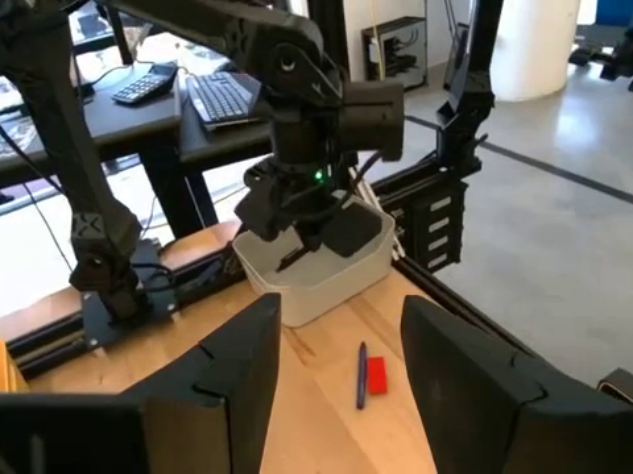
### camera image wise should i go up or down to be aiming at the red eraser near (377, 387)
down

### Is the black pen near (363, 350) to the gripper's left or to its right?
right

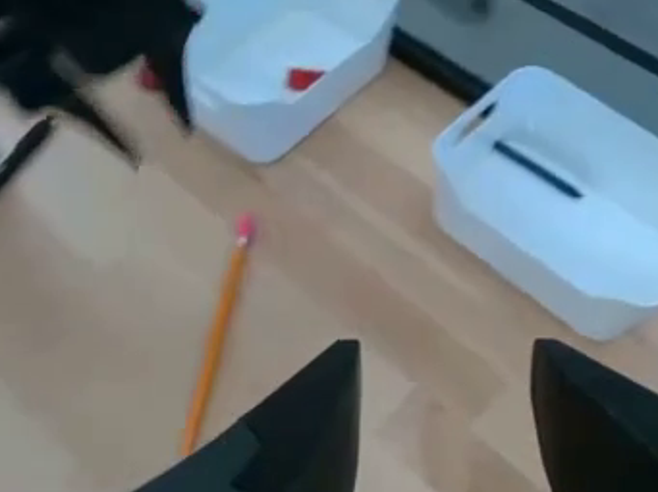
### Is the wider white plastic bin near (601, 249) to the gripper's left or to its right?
right

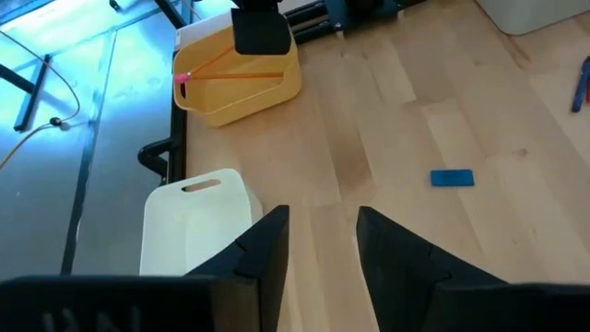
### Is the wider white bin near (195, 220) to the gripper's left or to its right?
left

